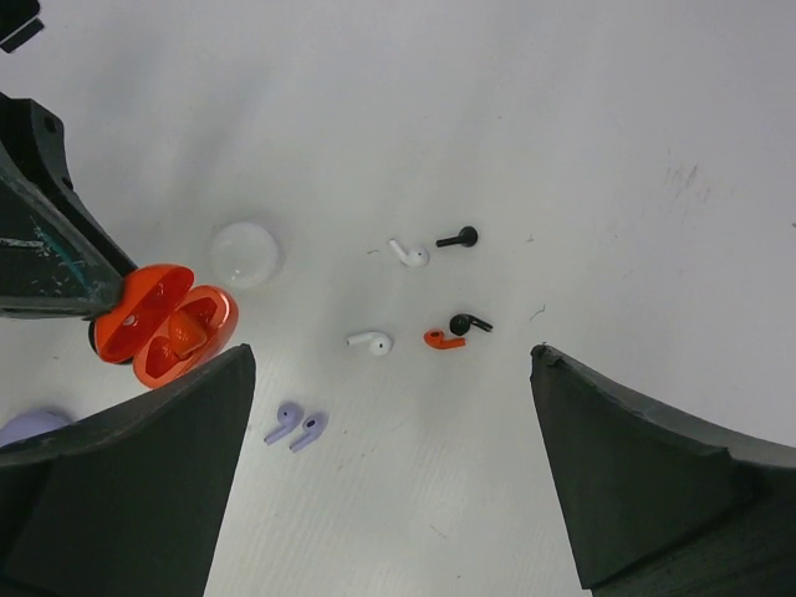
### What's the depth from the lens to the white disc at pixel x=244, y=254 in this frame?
35.5 centimetres

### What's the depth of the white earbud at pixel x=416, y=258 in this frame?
36.9 centimetres

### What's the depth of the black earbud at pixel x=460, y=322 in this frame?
36.3 centimetres

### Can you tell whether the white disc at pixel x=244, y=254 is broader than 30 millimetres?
yes

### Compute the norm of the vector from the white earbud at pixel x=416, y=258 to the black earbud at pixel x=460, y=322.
5.9 centimetres

